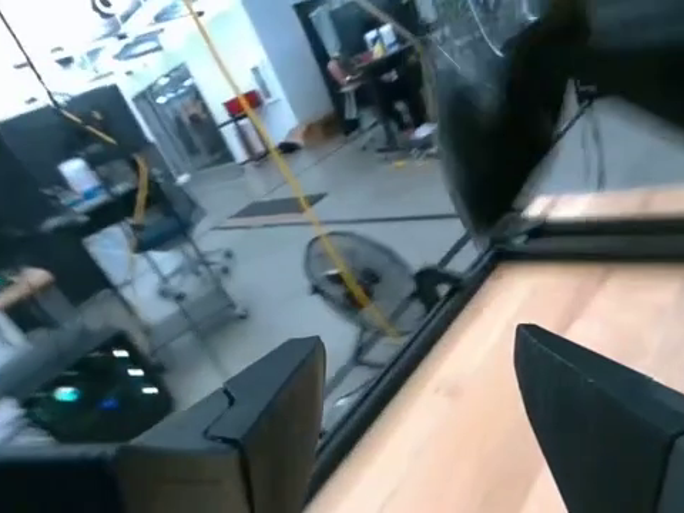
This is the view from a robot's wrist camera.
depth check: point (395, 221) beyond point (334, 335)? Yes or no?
Yes.
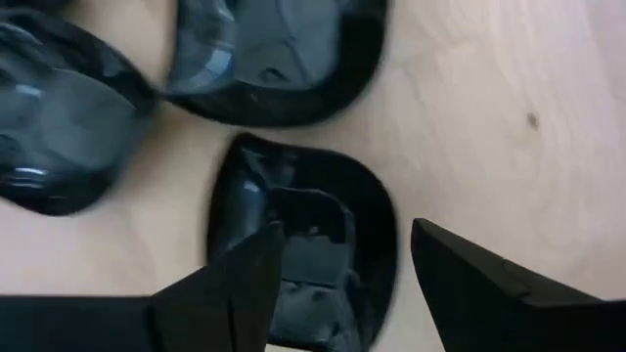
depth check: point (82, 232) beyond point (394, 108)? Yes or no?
Yes.
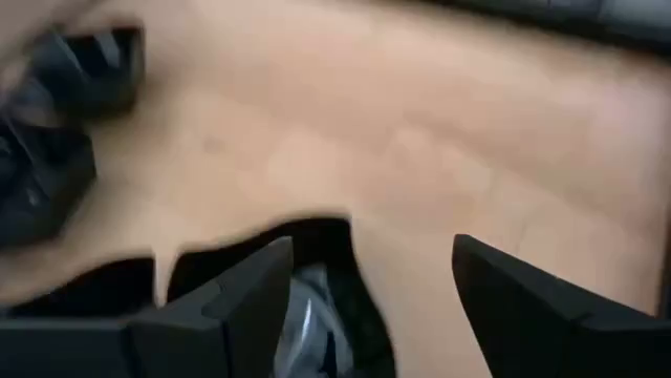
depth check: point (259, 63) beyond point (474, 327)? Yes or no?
Yes.
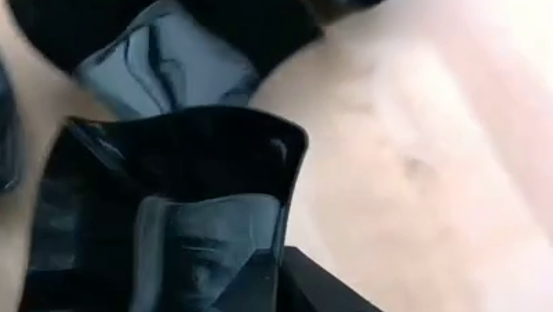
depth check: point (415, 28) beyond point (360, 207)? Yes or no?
Yes.
